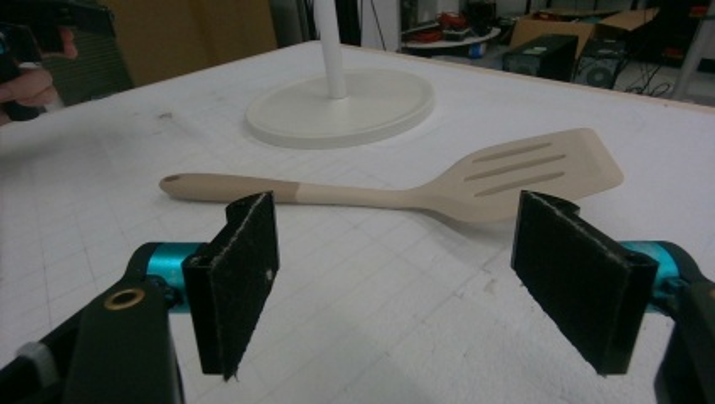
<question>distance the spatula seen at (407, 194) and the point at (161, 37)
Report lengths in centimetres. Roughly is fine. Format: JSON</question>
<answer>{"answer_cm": 181}</answer>
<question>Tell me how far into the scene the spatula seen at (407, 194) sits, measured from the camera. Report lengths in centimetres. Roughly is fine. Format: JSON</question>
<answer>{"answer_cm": 25}</answer>
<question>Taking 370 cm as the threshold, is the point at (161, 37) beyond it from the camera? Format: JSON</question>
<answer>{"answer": false}</answer>
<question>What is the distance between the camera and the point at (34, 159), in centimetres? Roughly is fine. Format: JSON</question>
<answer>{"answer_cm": 39}</answer>
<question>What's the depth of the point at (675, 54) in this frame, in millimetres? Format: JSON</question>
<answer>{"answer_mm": 2151}</answer>
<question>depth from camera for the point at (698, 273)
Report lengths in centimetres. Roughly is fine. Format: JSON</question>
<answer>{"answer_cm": 7}</answer>
